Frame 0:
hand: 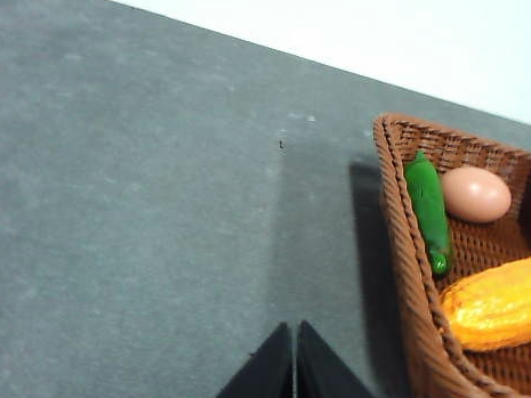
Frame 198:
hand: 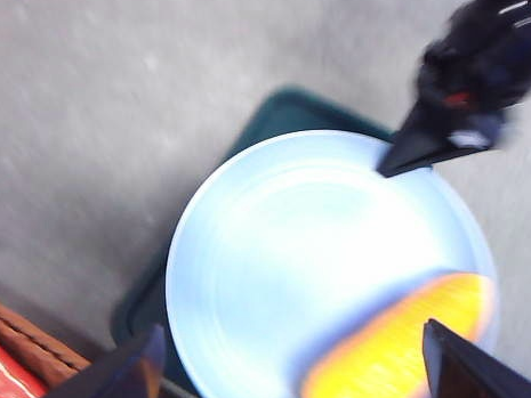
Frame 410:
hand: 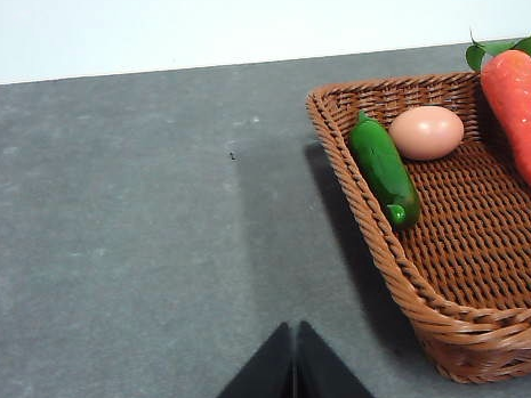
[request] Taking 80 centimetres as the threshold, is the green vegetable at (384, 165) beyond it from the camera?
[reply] no
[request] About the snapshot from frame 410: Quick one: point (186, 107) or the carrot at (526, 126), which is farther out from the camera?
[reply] point (186, 107)
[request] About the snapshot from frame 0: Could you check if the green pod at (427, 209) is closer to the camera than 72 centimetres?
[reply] yes
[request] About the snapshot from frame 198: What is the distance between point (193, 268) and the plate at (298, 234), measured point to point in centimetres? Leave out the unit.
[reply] 7.1
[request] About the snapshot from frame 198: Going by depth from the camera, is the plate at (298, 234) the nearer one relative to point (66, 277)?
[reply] yes
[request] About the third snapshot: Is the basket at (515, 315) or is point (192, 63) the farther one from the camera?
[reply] point (192, 63)
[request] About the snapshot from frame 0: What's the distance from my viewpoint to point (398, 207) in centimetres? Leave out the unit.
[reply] 30.6
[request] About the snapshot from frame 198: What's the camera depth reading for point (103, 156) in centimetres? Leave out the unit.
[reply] 48.0
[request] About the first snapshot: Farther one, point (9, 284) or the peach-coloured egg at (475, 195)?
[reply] peach-coloured egg at (475, 195)
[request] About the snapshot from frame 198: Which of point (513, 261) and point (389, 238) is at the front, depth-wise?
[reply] point (389, 238)
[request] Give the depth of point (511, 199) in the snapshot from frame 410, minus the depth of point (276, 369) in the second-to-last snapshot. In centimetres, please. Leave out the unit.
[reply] 5.5
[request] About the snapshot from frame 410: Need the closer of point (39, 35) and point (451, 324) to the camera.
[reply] point (451, 324)
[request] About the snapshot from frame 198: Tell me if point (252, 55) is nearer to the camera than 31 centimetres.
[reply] no
